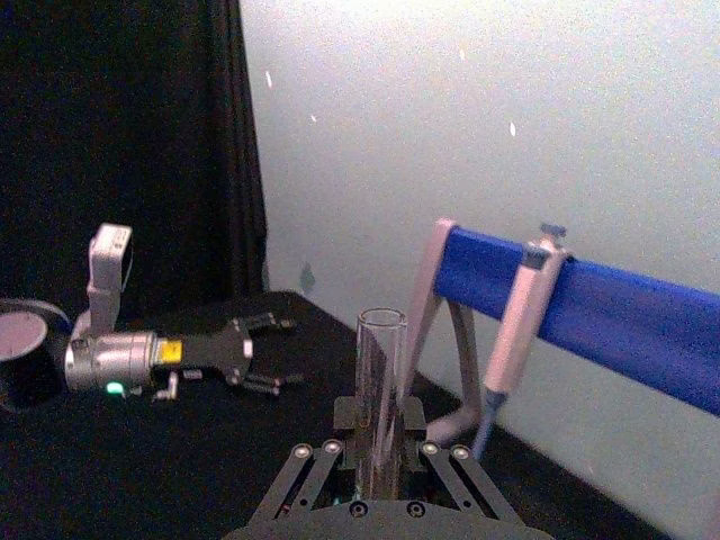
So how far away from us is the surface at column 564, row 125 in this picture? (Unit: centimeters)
43.4 cm.
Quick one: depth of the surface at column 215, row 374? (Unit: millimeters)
455 mm.
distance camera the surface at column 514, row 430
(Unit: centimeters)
54.9 cm.
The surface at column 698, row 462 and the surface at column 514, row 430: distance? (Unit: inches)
7.6 in.
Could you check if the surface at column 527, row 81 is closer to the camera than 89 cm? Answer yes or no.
Yes.
